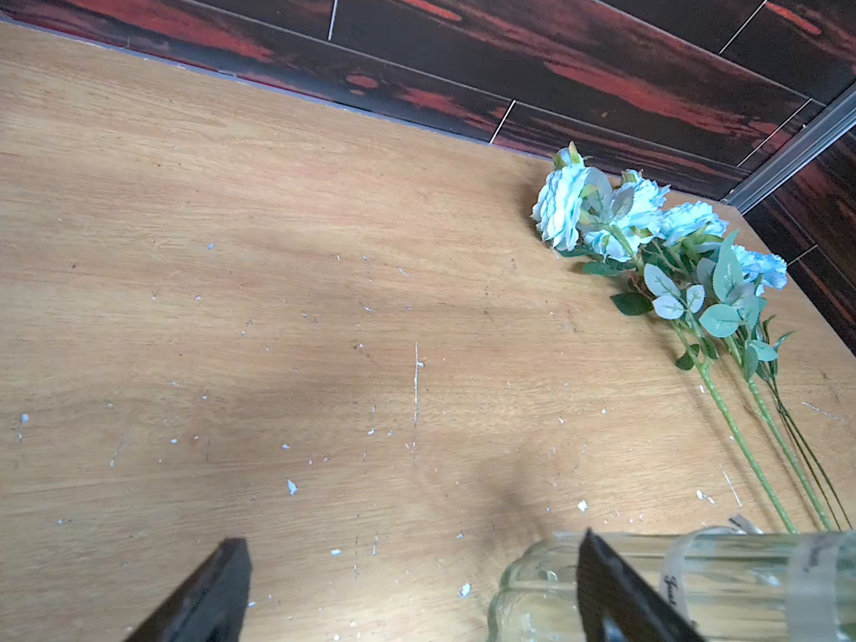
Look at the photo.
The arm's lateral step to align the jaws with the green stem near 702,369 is 10.6 inches to the right.
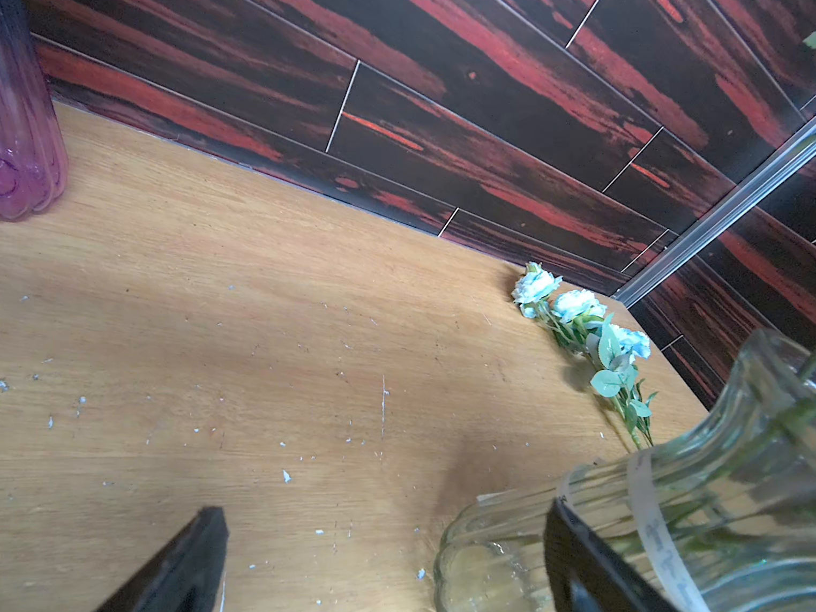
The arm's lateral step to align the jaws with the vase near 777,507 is 5.1 inches to the right.
